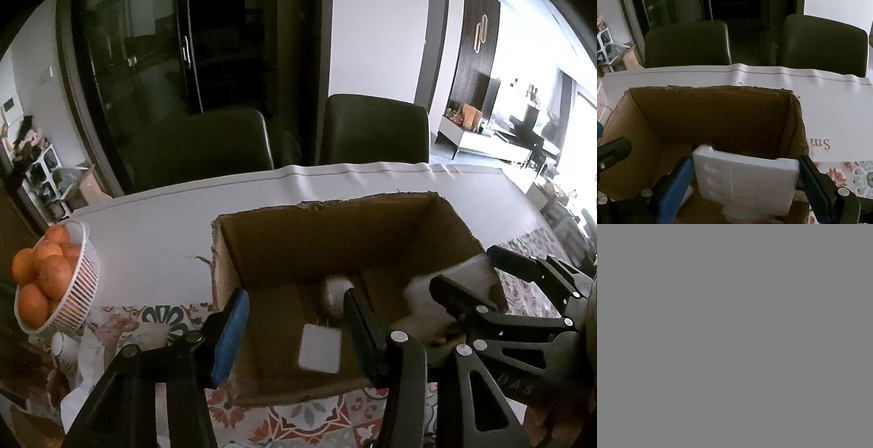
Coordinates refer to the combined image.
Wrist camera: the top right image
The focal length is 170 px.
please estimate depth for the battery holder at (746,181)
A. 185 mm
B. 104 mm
B
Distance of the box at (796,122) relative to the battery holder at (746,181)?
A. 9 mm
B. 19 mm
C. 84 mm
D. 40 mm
C
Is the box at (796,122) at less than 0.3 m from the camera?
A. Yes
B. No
A
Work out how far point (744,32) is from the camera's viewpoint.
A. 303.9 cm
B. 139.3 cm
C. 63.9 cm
B
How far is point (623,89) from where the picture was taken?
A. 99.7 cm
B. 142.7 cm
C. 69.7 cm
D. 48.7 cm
D
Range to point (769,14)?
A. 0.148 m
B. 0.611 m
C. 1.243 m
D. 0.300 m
C
